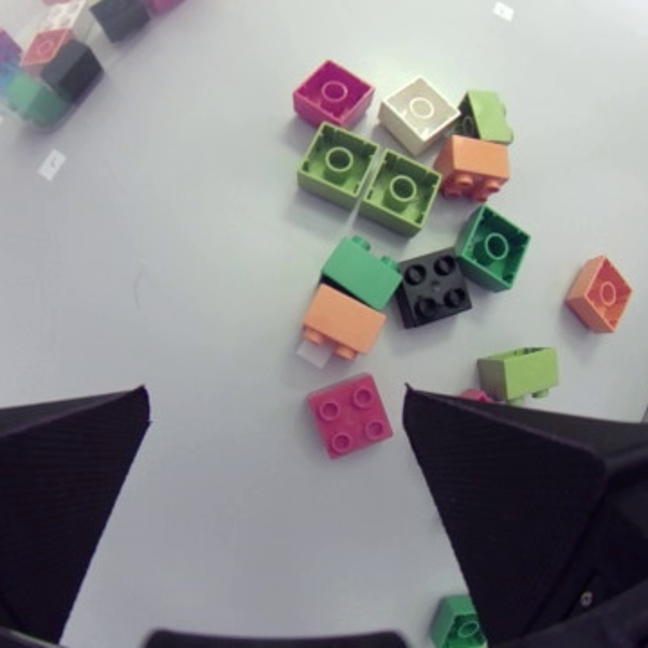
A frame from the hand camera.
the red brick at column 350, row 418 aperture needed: 3.1 cm
